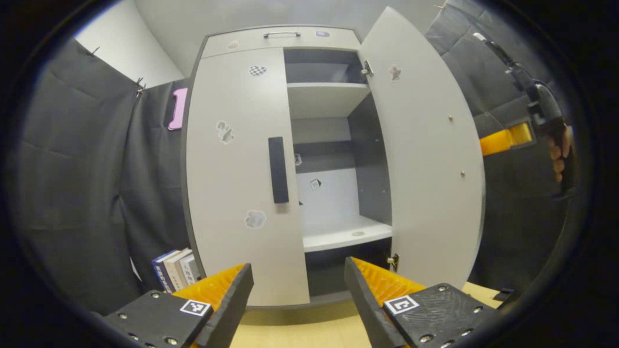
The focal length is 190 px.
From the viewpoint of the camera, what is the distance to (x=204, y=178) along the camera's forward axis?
386 millimetres

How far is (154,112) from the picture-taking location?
794mm

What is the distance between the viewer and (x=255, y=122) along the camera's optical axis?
1.341 ft

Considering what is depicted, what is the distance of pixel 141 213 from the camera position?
70.0 cm

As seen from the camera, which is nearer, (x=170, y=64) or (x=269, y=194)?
(x=269, y=194)

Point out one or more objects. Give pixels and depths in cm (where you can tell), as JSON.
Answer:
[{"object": "cabinet", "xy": [279, 39], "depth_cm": 44.5}, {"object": "table", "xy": [297, 344]}]

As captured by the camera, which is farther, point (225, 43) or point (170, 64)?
point (170, 64)

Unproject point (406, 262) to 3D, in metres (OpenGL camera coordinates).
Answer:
(0.252, -0.256, -0.383)

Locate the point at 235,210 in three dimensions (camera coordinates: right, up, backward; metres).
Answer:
(-0.163, -0.093, -0.389)

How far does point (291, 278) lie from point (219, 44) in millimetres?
811

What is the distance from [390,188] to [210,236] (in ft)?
1.561

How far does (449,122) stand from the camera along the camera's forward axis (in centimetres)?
24.1

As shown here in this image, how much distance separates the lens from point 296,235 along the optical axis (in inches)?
15.57

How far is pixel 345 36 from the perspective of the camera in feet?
1.544

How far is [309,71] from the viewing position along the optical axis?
2.002 feet

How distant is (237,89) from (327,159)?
1.505ft

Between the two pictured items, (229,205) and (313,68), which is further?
(313,68)

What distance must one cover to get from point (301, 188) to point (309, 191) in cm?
3.4
